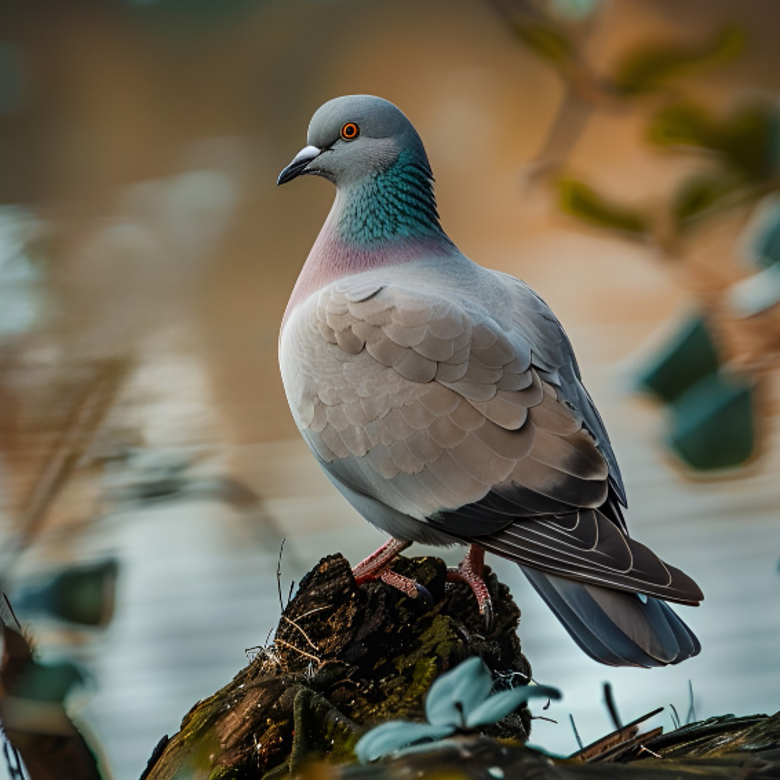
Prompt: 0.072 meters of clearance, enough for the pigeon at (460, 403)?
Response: No.

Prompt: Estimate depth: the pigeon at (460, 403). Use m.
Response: Roughly 1.075 meters from the viewpoint.

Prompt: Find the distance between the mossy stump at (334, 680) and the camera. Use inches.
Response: 42.7 inches or so.

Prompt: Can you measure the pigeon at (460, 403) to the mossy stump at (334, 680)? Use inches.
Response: Just about 6.6 inches.

